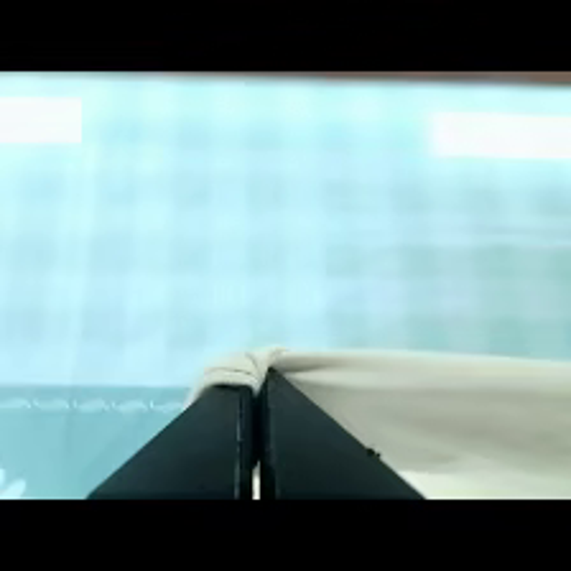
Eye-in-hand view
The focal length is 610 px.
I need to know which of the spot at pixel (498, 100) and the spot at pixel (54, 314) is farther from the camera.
the spot at pixel (498, 100)
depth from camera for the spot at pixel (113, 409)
553 mm
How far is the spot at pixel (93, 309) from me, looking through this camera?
584 mm
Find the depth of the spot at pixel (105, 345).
573 mm
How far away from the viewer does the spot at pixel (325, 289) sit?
601 mm
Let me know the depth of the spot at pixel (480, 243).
625 mm
